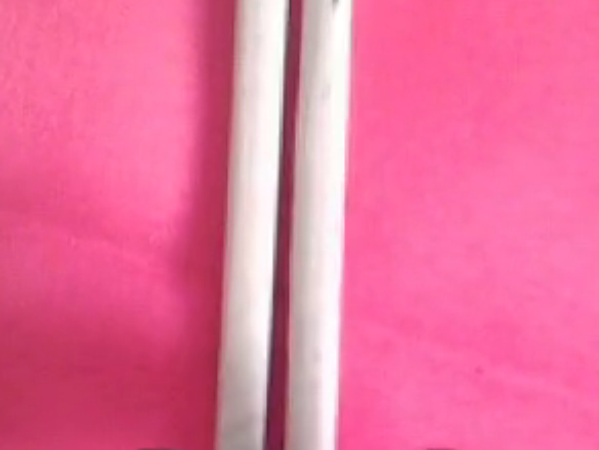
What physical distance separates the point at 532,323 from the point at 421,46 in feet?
0.135

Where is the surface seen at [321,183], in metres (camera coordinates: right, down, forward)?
(0.003, -0.006, 0.138)

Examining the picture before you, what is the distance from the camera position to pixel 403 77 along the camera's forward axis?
0.140 meters

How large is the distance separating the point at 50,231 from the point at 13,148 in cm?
1.2

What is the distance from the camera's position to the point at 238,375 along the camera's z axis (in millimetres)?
138

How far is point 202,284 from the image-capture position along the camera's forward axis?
14.0cm

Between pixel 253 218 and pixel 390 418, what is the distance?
0.111ft

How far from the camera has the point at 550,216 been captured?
14.0 cm

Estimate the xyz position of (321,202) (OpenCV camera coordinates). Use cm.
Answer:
(0.3, -0.3, 13.8)

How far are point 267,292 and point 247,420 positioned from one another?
0.018 meters

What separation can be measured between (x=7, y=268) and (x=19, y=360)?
0.013 m

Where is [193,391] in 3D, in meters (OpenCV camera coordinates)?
(-0.015, 0.023, 0.140)

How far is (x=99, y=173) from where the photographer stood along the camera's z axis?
14.0 centimetres

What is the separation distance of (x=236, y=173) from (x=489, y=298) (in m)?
0.039

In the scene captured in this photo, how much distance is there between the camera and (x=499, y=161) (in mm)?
140

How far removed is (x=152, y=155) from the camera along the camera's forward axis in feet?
0.459

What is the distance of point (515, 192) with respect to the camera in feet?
0.459

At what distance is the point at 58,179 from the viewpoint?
14.0 centimetres
